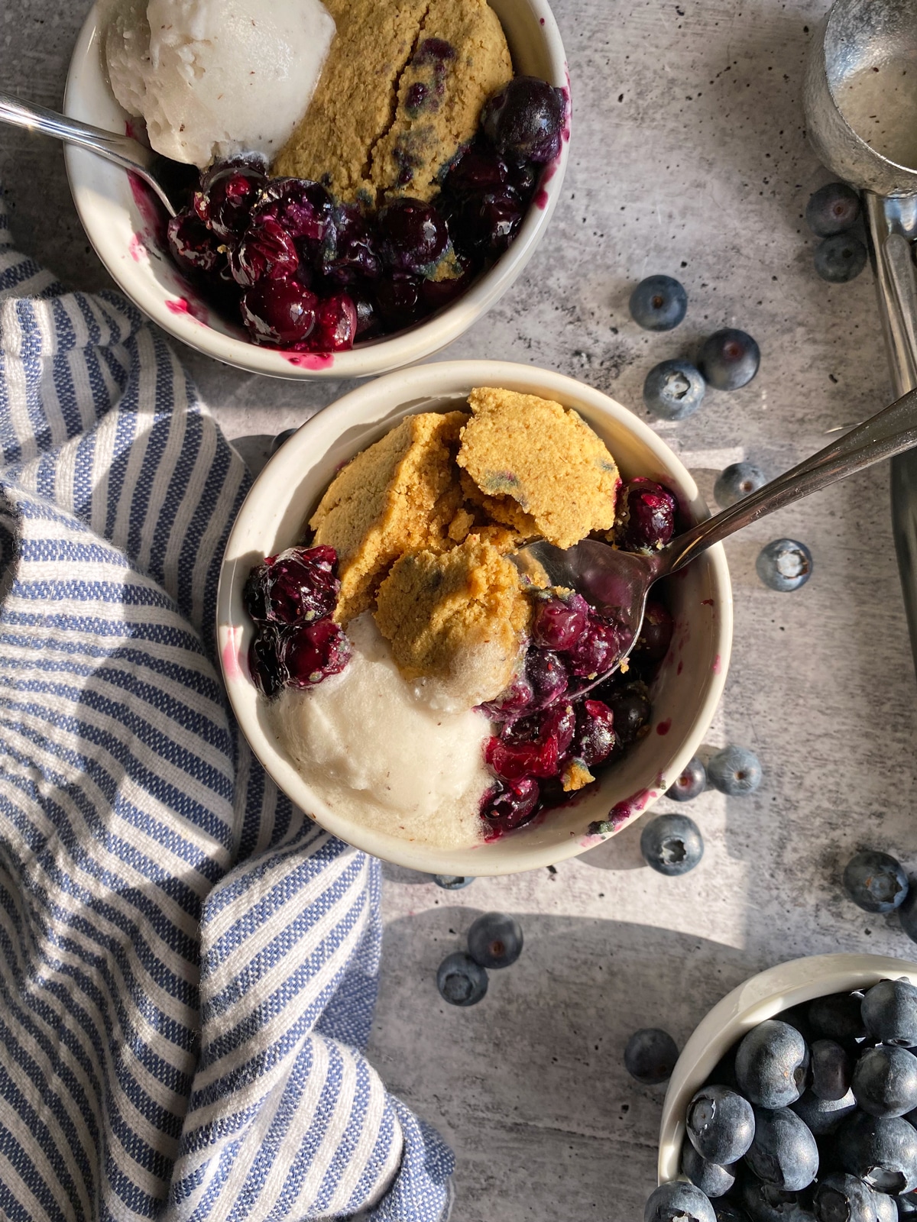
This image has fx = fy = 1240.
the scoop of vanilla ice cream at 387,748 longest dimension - 5.4 cm
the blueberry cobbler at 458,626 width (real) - 10.3 cm
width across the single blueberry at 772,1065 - 1.7 cm
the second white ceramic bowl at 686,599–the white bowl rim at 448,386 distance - 7.6 cm
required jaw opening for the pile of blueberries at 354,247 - 8.6 cm
